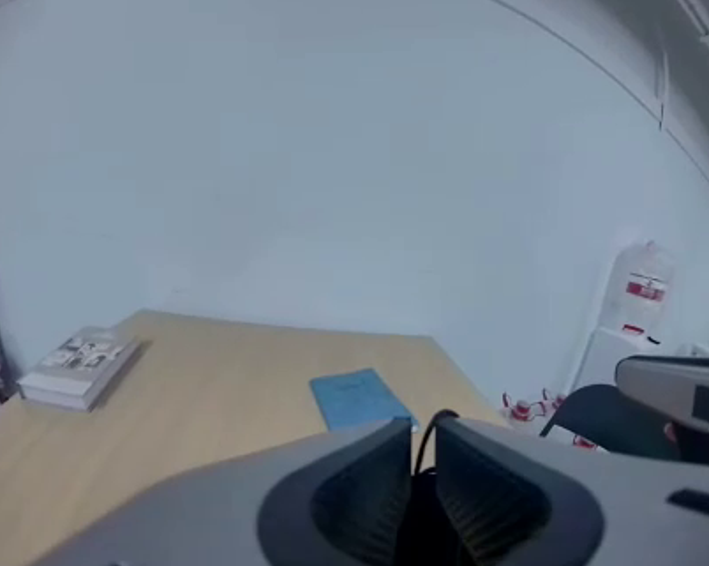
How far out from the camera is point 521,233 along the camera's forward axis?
863 millimetres

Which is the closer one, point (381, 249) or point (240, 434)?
point (240, 434)

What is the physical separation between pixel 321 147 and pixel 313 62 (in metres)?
0.28

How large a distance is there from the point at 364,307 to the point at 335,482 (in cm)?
81.3

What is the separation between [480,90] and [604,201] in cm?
78.0

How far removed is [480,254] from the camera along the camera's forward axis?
2.852ft

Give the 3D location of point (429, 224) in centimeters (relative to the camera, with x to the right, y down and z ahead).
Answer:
(24.0, -19.4, 83.6)

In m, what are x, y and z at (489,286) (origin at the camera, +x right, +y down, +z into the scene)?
(0.496, 0.011, 0.899)

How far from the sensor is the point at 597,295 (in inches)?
38.04

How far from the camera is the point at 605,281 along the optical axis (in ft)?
3.13

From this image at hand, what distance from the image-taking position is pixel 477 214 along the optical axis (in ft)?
2.75

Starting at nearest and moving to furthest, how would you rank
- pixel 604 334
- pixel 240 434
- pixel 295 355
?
pixel 240 434 → pixel 295 355 → pixel 604 334

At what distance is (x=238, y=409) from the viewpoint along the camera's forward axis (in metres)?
0.47

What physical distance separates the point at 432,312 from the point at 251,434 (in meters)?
0.68

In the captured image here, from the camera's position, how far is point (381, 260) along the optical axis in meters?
0.85

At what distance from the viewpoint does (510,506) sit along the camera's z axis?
5.4cm

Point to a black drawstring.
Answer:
(425, 436)

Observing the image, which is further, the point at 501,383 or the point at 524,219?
the point at 501,383
